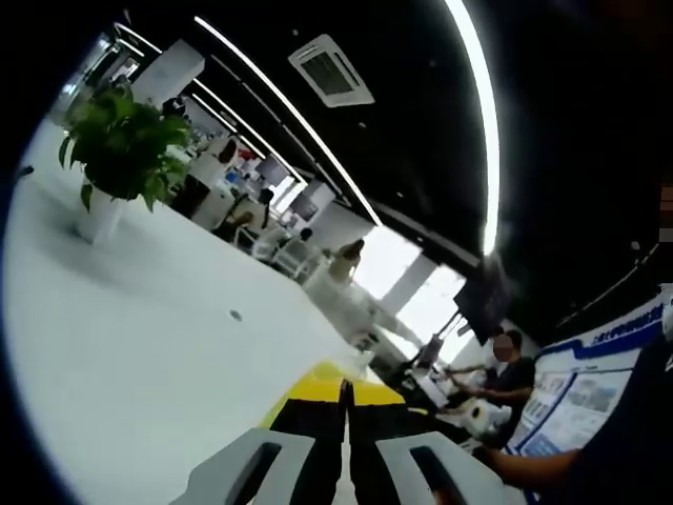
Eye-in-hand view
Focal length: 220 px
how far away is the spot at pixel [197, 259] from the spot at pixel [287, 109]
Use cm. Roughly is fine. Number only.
454

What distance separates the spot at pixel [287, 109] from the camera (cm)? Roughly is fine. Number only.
357

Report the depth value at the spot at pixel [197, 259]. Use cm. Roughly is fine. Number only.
62

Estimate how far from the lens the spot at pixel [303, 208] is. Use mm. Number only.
3747

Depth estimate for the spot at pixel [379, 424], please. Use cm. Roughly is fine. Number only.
6

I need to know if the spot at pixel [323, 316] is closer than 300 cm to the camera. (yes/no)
Yes

